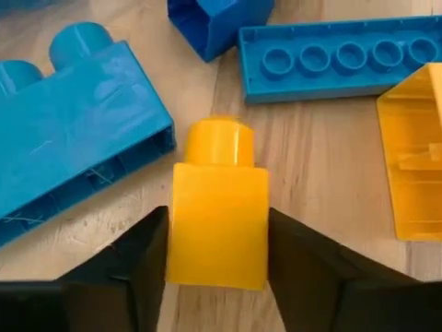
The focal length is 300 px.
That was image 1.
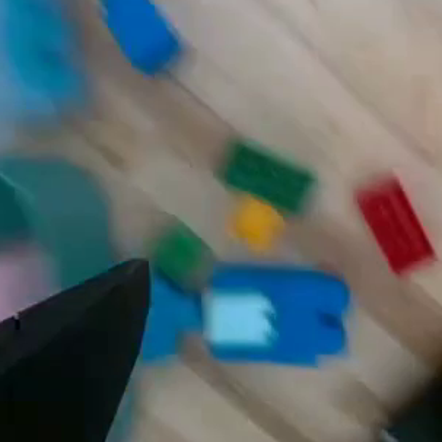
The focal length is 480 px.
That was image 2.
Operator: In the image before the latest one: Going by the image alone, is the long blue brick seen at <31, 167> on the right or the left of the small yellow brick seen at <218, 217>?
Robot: left
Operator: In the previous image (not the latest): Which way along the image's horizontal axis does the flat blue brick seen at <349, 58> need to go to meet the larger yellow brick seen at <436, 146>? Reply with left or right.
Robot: right
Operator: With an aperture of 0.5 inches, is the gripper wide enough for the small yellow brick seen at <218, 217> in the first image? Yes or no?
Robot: no
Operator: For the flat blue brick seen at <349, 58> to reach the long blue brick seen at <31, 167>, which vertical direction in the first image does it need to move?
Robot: down
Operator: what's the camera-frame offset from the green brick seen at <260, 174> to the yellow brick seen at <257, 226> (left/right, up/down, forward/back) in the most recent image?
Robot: left by 0.1 inches, down by 1.4 inches and forward by 0.5 inches
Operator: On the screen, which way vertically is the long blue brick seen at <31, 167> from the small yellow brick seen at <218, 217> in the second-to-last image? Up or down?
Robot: up
